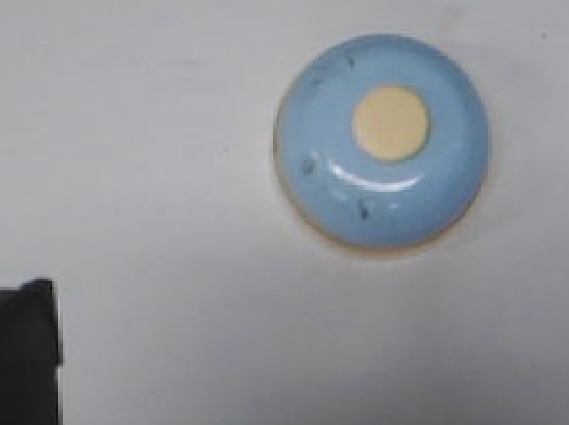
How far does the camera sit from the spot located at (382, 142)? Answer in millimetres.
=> It's 264 millimetres away.
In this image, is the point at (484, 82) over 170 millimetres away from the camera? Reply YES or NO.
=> YES.
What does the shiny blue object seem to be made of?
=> Probably plastic, or another glossy hard material
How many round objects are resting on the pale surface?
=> One
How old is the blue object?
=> The photo can't show how old it is, so I can't tell.
